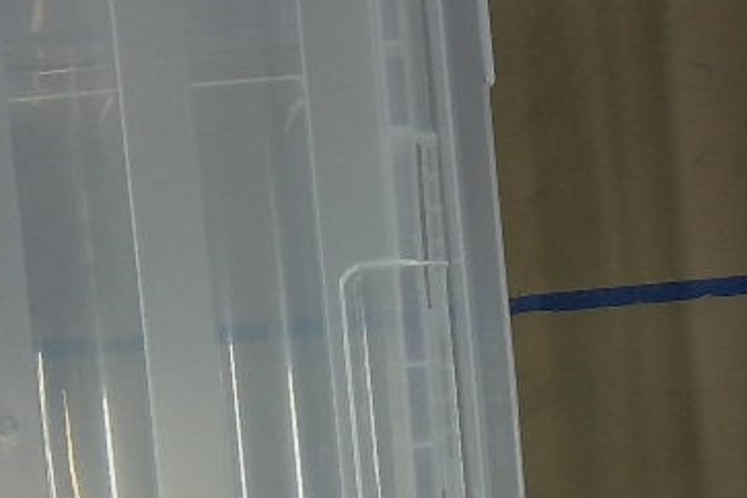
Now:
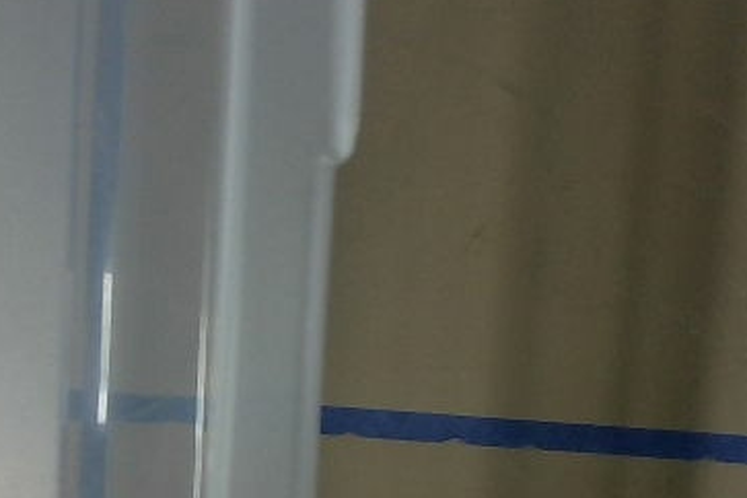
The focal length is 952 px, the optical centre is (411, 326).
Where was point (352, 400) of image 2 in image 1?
[636, 281]
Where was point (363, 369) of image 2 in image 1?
[639, 260]
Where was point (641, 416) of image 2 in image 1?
out of view
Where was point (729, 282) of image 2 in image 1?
out of view
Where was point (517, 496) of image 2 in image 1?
out of view
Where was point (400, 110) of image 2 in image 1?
[636, 93]
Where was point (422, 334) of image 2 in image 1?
[674, 231]
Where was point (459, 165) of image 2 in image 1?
[679, 120]
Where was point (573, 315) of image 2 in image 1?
out of view
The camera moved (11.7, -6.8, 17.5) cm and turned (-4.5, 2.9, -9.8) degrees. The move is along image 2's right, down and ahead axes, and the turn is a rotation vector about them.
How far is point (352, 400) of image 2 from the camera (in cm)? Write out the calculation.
Same point in image 1: (636, 281)
Lens distortion: small
Without the rotation = (636, 281) rotated by (4.5, -2.9, 9.8) degrees = (598, 242)
Disparity in x = 598 - 352 = 246 px
Pixels from centre = 598 - 411 = 187 px
Depth = (focal length * move right - pixels from centre * move ahead) / disparity = (952 * 11.7 - 187 * 17.5) / 246 = (11138.4 - 3272.5) / 246 = 7865.9 / 246 = 32.0 cm
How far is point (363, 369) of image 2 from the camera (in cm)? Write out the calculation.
Same point in image 1: (639, 260)
Lens distortion: small
Without the rotation = (639, 260) rotated by (4.5, -2.9, 9.8) degrees = (604, 221)
Disparity in x = 604 - 363 = 241 px
Pixels from centre = 604 - 411 = 193 px
Depth = (focal length * move right - pixels from centre * move ahead) / disparity = (952 * 11.7 - 193 * 17.5) / 241 = (11138.4 - 3377.5) / 241 = 7760.9 / 241 = 32.2 cm
